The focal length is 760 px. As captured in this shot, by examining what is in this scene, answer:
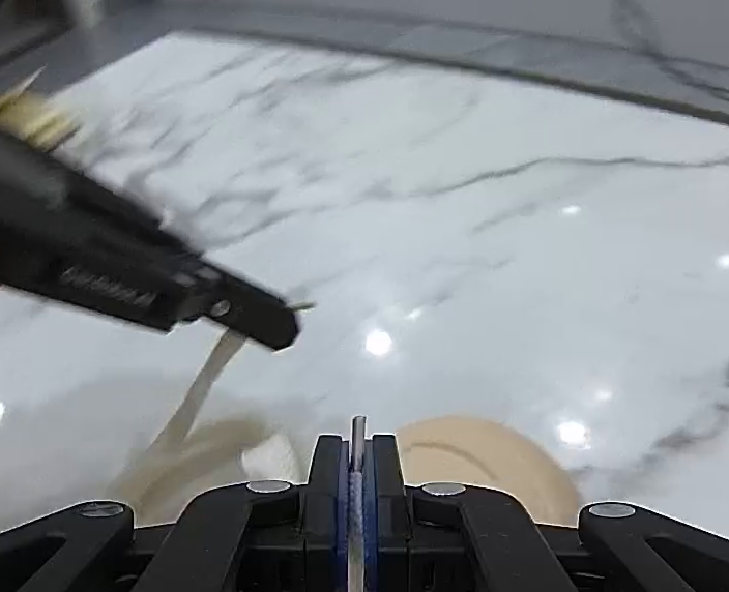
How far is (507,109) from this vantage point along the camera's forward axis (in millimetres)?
552

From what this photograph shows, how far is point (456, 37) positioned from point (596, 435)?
1664 millimetres

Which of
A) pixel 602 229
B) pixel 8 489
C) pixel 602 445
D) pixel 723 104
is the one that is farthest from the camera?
pixel 723 104

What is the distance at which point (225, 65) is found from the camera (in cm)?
75.2

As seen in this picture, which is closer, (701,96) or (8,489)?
(8,489)

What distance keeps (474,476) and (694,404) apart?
13.4 cm

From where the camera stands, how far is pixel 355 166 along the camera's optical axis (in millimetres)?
525

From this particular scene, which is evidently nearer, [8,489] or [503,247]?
[8,489]

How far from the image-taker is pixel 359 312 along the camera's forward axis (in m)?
0.402

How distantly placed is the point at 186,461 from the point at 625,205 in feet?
0.912

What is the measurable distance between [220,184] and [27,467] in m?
0.261

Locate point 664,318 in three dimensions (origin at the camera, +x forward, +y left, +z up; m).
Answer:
(0.352, -0.143, -0.011)

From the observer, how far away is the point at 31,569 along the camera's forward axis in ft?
0.267

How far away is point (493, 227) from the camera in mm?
438

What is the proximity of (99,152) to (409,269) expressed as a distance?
1.163 feet

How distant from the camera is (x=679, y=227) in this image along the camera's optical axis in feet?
1.327

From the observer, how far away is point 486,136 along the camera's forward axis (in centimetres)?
52.5

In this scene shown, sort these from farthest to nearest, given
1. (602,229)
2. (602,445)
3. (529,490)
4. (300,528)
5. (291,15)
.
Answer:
(291,15), (602,229), (602,445), (529,490), (300,528)

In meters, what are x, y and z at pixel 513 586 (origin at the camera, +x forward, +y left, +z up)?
(0.074, -0.015, -0.029)

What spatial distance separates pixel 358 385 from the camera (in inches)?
14.17

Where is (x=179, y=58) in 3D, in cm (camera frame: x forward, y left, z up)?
(79.8, 20.0, 25.7)

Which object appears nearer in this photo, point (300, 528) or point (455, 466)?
point (300, 528)

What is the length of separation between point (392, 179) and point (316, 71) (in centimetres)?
22.9
